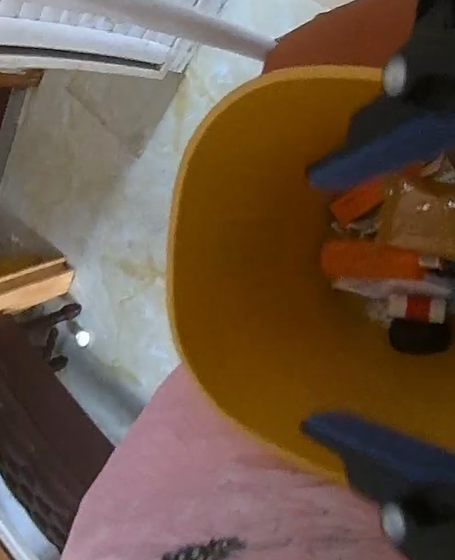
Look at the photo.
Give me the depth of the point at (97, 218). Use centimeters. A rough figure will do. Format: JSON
{"value_cm": 130}
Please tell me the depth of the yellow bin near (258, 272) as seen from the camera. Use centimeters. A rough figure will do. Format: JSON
{"value_cm": 31}
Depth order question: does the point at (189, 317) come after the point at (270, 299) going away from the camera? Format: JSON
{"value": false}
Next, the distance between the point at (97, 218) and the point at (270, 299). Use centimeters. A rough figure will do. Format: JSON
{"value_cm": 109}
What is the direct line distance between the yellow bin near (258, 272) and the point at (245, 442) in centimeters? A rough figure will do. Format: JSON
{"value_cm": 13}
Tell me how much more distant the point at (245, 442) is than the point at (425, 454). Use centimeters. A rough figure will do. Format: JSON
{"value_cm": 21}
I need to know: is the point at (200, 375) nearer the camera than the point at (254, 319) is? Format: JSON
{"value": true}
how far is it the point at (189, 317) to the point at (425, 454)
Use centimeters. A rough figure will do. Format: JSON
{"value_cm": 20}
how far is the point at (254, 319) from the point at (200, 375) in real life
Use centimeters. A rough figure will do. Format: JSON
{"value_cm": 7}
